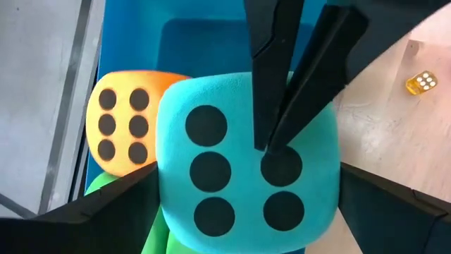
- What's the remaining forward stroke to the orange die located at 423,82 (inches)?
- about 3.1in
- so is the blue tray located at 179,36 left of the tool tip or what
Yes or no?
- yes
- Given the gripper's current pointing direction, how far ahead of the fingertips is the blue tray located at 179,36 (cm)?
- about 16.5cm
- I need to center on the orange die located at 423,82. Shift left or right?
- right
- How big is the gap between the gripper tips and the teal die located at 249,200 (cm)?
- about 1.8cm
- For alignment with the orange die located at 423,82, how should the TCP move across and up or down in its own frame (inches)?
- right: 5.5in, up: 1.2in
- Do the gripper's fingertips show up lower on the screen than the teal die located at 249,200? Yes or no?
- no
